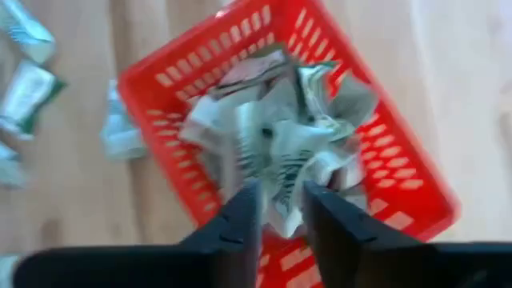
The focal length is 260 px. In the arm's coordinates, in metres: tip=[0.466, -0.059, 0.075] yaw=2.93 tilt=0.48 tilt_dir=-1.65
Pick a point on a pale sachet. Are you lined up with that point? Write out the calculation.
Pale sachet: pixel (280, 215)
Spot straight below the gripper: (283, 187)
Gap right in the image ≈ -0.002 m
Gap up in the image ≈ -0.015 m
Image right, in the arm's axes = (cos(yaw), sin(yaw)) = (cos(2.93), sin(2.93)) = (-0.978, 0.210)
Image up, in the arm's axes = (-sin(yaw), cos(yaw)) = (-0.210, -0.978)
Move = gap right · image right + gap up · image up = -0.002 · (-0.978, 0.210) + (-0.015) · (-0.210, -0.978) = (0.005, 0.014) m
New position = tip + move = (0.466, -0.059) + (0.005, 0.014) = (0.471, -0.045) m
Distance to move = √(0.005² + 0.014²) = 0.015 m
Lined up (within 0.02 m)? 0.015 < 0.02, so yes
